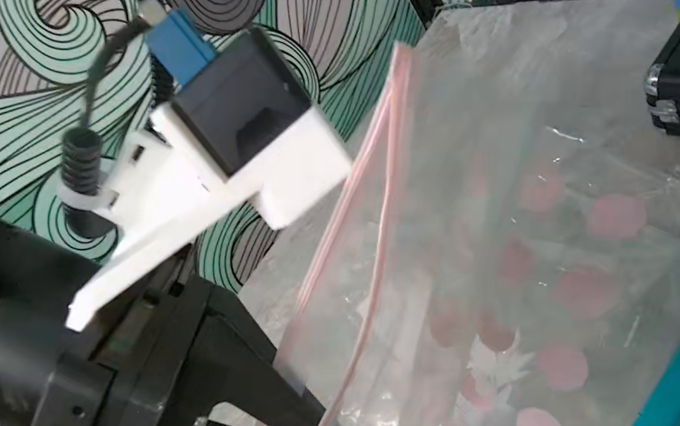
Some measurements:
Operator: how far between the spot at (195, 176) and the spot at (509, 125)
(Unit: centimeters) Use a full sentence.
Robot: Measured point to point, the spot at (195, 176) and the spot at (509, 125) are 48.7 centimeters apart.
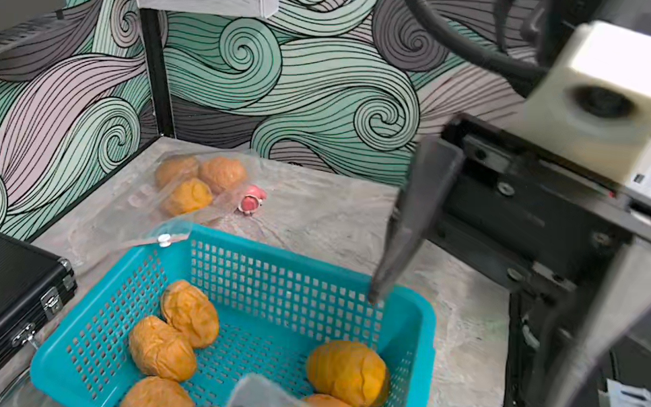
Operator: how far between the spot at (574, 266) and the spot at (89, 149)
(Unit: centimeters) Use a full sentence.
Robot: Measured point to point, the spot at (574, 266) and the spot at (89, 149) are 82.3 centimeters apart.
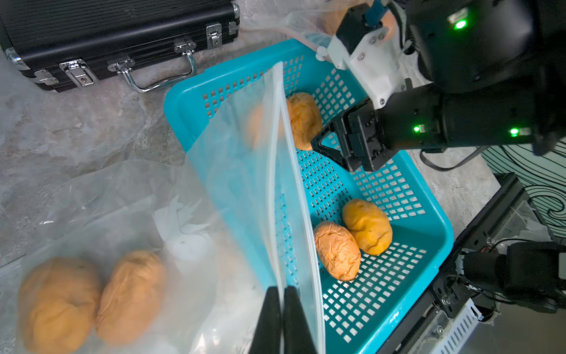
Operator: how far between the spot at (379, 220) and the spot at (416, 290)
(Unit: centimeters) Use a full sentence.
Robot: Measured point to point, the spot at (379, 220) and the spot at (416, 290) are 9.2 centimeters apart.
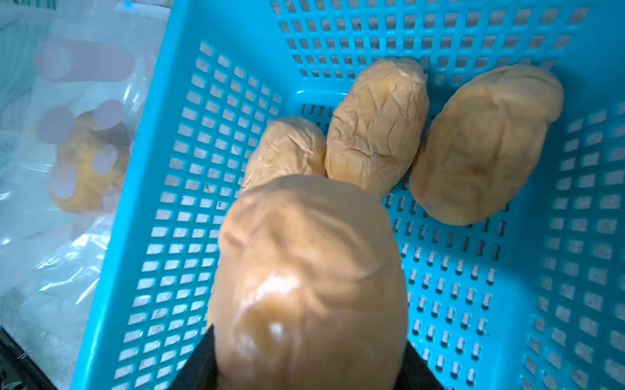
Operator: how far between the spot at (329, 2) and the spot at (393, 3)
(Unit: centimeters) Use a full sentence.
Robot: Measured point to point, the spot at (329, 2) and the spot at (393, 3) are 3.9 centimeters apart.
